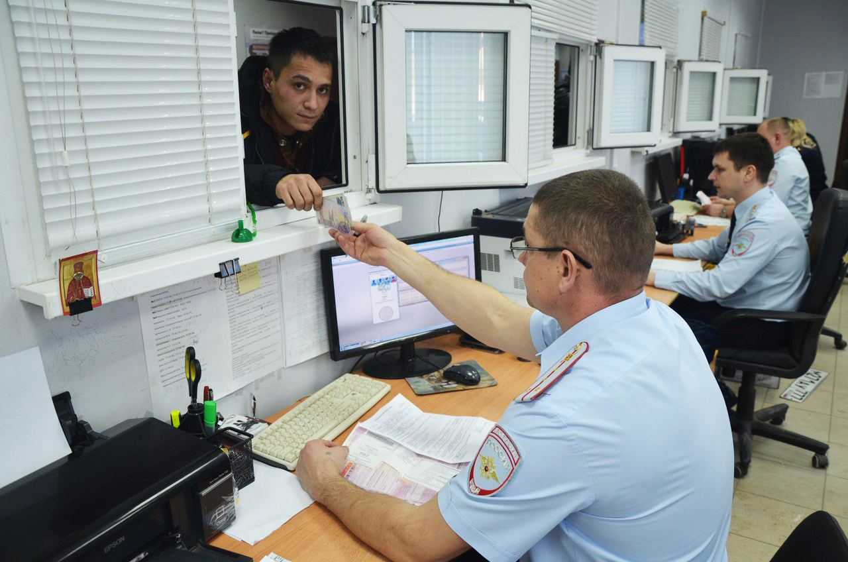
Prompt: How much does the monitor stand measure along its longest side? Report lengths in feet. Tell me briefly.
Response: It's about 0.8 feet long.

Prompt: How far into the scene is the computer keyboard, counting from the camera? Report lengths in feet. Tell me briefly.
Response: That's 6.4 feet.

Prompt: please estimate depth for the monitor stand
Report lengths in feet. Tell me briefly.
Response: The camera is 7.4 feet from the monitor stand.

